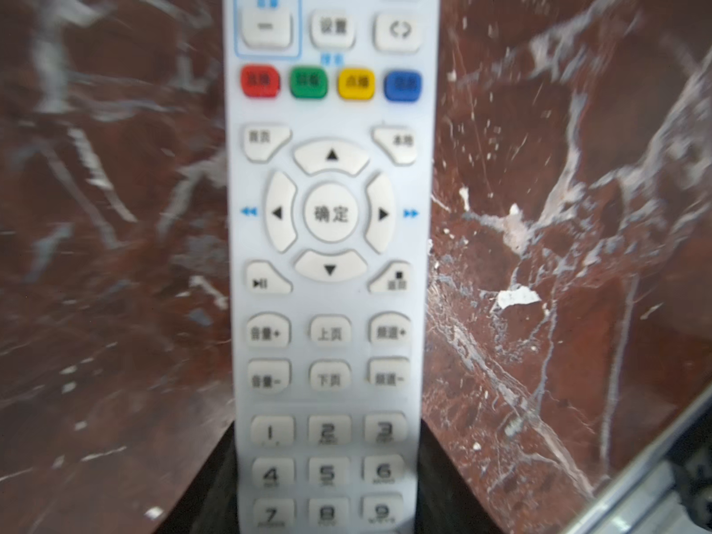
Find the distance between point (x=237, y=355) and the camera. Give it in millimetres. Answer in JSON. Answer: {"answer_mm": 69}
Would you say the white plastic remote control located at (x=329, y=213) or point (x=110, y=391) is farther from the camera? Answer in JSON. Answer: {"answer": "point (x=110, y=391)"}
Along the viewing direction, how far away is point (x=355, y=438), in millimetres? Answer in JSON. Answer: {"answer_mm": 75}
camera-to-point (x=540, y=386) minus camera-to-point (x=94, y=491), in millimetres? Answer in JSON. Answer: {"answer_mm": 73}
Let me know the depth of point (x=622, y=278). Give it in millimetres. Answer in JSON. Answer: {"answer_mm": 188}
